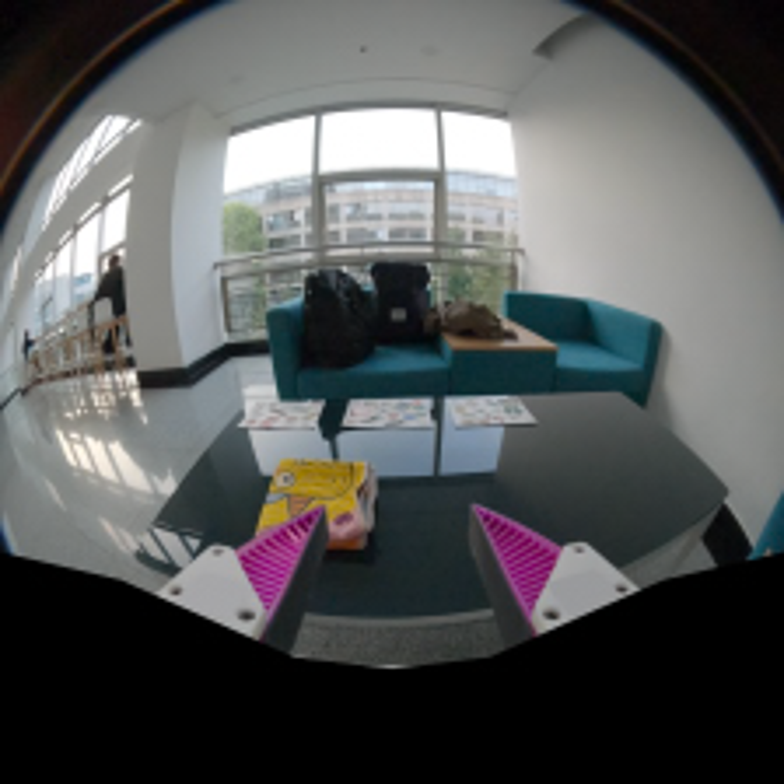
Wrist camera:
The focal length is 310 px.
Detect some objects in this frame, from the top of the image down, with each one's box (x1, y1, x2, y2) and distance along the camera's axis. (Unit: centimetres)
- black backpack: [371, 262, 430, 343], 149.2 cm
- black backpack: [304, 270, 374, 368], 109.8 cm
- teal sofa: [500, 290, 662, 406], 145.0 cm
- brown bag: [424, 301, 514, 340], 118.5 cm
- printed paper sheet: [448, 396, 536, 427], 75.9 cm
- printed paper sheet: [343, 399, 434, 427], 77.5 cm
- printed paper sheet: [238, 399, 326, 430], 76.6 cm
- yellow snack bag: [256, 458, 368, 539], 46.6 cm

